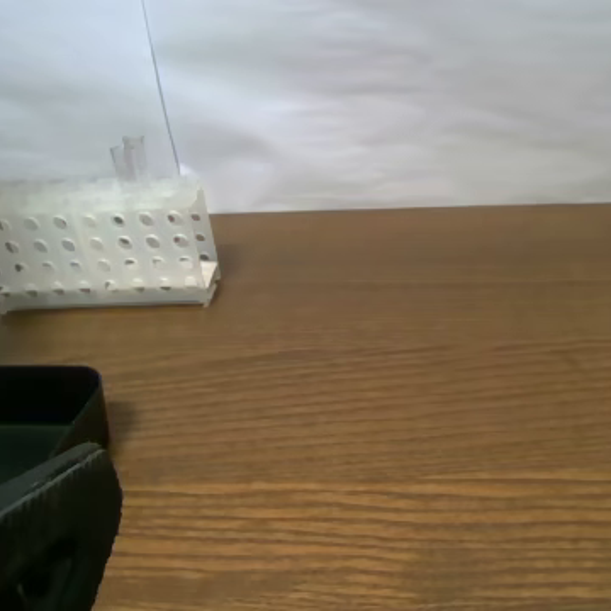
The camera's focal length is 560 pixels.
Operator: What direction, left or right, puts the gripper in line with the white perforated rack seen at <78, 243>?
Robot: left
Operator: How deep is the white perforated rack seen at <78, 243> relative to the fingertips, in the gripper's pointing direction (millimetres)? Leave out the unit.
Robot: 309
